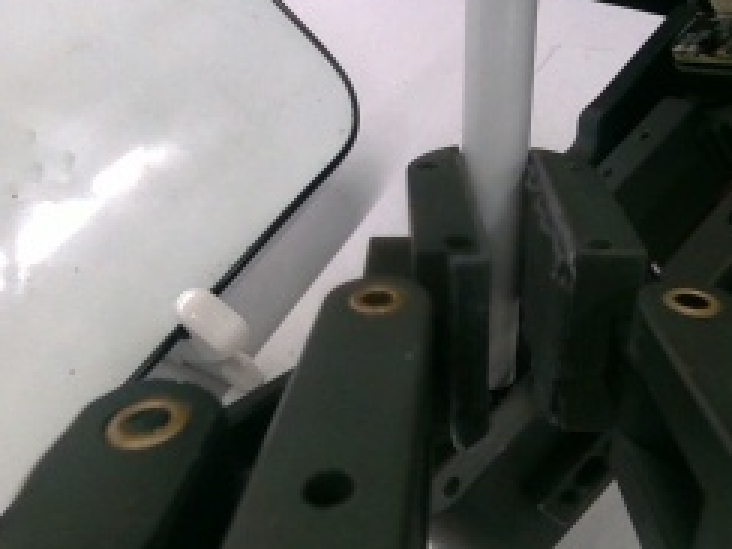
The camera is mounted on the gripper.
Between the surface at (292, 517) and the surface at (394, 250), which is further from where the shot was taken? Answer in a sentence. That would be the surface at (394, 250).
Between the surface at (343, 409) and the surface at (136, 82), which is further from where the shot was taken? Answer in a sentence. That would be the surface at (136, 82).
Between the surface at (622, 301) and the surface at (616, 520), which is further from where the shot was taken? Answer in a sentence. That would be the surface at (616, 520).
